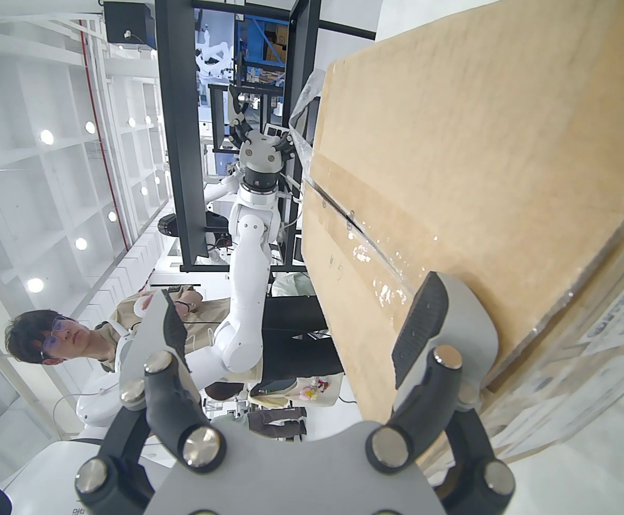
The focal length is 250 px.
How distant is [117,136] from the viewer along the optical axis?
4062 millimetres

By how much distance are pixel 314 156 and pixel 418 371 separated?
29.4 cm

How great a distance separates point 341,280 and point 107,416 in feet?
1.657

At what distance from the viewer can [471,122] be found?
0.098 metres

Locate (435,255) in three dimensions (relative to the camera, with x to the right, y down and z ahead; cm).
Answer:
(5.7, 0.0, 11.7)

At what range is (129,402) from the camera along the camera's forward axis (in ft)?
0.227

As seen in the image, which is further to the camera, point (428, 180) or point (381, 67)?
point (381, 67)

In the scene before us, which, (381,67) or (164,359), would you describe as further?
(381,67)

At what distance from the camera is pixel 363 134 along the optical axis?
18.7 centimetres

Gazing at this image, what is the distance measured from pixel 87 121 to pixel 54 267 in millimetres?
2320

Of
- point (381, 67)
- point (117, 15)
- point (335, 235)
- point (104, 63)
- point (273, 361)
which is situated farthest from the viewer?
point (104, 63)

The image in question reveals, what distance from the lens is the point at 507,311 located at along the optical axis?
0.280 feet

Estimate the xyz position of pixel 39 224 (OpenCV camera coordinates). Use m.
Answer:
(-3.369, -0.411, 2.880)

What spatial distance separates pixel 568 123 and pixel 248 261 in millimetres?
492

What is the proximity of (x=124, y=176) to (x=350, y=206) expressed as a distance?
5378 millimetres

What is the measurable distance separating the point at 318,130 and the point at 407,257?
0.744 ft

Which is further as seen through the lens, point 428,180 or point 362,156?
point 362,156

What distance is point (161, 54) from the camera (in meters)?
0.531

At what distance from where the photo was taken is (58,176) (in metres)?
3.155

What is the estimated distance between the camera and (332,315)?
25.4cm

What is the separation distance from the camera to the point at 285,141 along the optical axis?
0.423m

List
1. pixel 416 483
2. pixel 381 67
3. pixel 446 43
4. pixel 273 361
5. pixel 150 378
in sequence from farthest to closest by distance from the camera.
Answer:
pixel 273 361, pixel 381 67, pixel 446 43, pixel 150 378, pixel 416 483

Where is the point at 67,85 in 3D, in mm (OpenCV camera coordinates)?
(-3423, -2414, 3205)
